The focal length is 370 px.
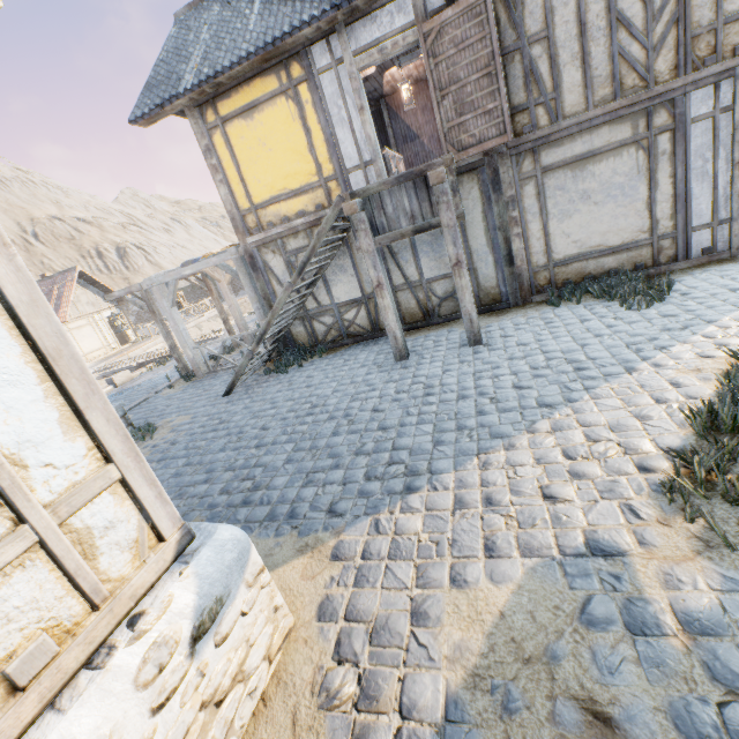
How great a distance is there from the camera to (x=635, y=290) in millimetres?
6391

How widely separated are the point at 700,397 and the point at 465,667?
3.35 m

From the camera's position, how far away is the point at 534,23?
6.09 m

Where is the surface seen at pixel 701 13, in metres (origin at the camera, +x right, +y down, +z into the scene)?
(5.04, -5.41, 5.61)

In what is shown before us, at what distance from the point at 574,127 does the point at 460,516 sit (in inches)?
276

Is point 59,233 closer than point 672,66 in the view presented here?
No

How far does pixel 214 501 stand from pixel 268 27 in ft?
26.7

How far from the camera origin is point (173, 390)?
34.3 ft

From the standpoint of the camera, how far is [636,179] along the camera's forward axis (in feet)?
21.7

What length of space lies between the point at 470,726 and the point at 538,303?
7285 millimetres

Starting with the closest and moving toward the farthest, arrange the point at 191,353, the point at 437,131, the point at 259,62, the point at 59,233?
the point at 259,62, the point at 191,353, the point at 437,131, the point at 59,233

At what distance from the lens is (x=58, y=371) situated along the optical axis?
1.80 meters

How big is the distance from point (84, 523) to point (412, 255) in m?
7.34

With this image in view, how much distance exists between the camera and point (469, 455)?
3.85 m

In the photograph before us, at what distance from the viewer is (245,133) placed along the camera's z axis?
7797 mm

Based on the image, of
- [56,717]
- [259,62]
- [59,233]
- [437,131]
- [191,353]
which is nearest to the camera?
[56,717]

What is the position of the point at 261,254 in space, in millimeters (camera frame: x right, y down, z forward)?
(-2568, -2733, 8789)

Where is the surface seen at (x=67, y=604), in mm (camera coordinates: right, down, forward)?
(-1413, 1099, 1729)

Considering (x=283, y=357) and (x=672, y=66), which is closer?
(x=672, y=66)

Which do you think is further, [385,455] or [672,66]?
[672,66]

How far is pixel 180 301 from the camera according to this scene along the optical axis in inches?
517

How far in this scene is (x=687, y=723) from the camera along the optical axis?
1.66 metres

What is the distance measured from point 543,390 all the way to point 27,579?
4719 mm
